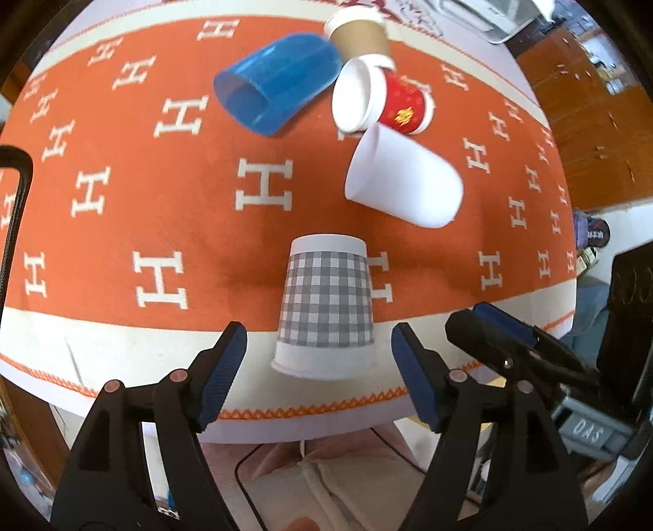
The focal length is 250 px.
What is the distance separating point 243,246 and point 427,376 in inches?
6.43

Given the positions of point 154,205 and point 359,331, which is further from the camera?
point 154,205

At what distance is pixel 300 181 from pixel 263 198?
36mm

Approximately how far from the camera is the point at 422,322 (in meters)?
0.232

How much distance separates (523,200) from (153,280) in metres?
0.495

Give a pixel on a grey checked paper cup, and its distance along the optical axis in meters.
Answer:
(326,310), 0.145 meters

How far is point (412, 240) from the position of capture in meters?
0.235

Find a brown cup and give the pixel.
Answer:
(359, 36)

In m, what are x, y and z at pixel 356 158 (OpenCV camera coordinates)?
(0.033, -0.089, 0.214)

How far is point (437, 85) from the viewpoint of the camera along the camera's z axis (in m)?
0.271

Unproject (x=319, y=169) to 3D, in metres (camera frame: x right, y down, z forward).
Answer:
(-0.001, -0.079, 0.216)

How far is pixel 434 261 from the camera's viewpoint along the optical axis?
9.46 inches

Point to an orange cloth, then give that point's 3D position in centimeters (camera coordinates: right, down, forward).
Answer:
(163, 204), at (-13.3, -4.5, 17.9)

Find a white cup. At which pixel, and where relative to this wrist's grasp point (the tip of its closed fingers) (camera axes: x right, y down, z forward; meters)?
[403, 179], offset (0.062, -0.092, 0.043)

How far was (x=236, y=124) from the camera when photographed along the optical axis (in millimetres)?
199

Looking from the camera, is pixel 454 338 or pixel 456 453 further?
pixel 454 338

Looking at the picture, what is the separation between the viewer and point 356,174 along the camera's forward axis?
0.201 m

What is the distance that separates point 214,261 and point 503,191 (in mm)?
376

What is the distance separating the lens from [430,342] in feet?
0.767

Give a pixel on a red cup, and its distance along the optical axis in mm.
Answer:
[383, 102], 172 mm

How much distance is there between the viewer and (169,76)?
0.595 ft

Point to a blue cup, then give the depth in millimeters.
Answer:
(277, 82), 153 millimeters

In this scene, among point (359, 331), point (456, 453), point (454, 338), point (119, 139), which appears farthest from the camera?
point (119, 139)
